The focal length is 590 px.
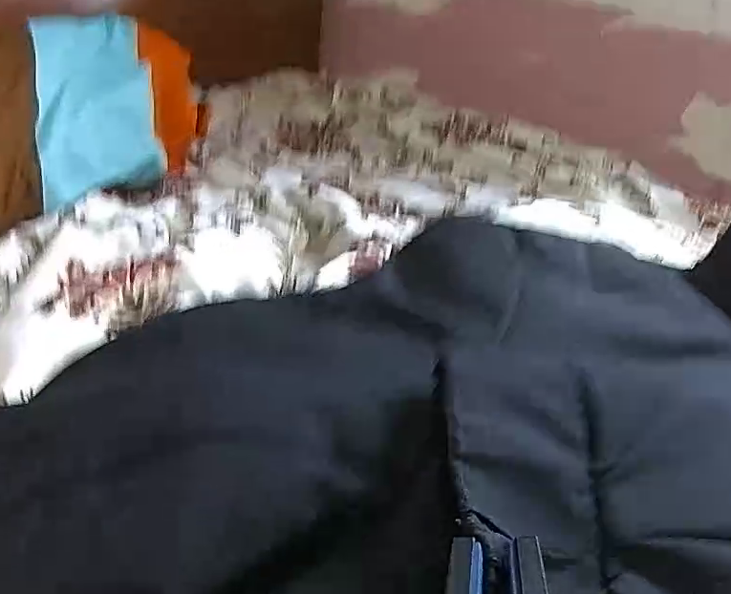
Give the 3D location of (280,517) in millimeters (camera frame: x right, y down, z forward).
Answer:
(-21, 51, 132)

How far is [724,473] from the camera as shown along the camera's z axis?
0.137 m

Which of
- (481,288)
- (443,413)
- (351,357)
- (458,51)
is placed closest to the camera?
(443,413)

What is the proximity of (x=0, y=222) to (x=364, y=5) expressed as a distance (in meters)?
1.029

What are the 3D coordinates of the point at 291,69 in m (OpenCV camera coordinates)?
(-0.183, -0.518, 1.274)

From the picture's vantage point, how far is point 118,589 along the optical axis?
0.113 metres

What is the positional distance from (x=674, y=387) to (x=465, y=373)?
72mm

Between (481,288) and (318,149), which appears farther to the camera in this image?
(318,149)

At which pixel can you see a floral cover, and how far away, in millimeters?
(214, 219), 634 millimeters

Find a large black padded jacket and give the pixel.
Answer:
[596, 410]

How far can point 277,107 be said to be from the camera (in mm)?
1059

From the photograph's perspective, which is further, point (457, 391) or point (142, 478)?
point (457, 391)

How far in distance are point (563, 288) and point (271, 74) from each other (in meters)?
1.092

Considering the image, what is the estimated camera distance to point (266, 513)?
132mm

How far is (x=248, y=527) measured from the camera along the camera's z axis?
12.8 centimetres

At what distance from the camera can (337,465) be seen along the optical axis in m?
0.149

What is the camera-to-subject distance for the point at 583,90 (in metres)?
1.120

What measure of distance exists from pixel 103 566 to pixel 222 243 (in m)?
0.431

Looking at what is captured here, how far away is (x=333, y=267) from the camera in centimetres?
42.8
